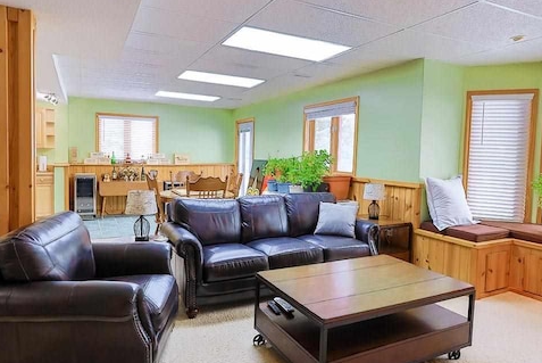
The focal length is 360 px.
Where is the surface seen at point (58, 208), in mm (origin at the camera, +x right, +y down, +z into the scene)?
(-3831, 490, 6259)

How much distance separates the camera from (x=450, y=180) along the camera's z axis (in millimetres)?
4079

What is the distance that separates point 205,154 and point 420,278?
21.2 feet

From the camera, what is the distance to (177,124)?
26.0ft

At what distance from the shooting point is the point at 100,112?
23.6 feet

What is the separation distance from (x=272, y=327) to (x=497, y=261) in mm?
2527

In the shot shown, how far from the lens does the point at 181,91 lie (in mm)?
6110

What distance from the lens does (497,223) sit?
4.02 meters

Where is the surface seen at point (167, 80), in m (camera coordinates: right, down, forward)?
(-1.53, -1.50, 5.19)

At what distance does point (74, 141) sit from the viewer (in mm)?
7031

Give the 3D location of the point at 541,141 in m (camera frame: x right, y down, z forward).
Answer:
(2.83, -0.42, 3.93)

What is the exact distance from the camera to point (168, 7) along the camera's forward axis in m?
2.62

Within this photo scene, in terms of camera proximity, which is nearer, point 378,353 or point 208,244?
point 378,353

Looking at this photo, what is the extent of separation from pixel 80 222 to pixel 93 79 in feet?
11.5

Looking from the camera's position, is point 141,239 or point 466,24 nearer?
point 466,24

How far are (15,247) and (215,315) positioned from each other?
5.22ft

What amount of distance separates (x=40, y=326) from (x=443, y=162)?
405 centimetres

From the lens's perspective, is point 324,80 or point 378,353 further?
point 324,80

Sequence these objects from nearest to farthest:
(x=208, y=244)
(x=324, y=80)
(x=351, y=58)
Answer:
1. (x=208, y=244)
2. (x=351, y=58)
3. (x=324, y=80)

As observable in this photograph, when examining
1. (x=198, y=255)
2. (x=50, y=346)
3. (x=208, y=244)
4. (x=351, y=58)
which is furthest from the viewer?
(x=351, y=58)

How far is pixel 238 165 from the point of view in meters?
8.30

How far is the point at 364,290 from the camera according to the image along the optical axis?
2269 millimetres

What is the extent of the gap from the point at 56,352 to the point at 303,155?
148 inches
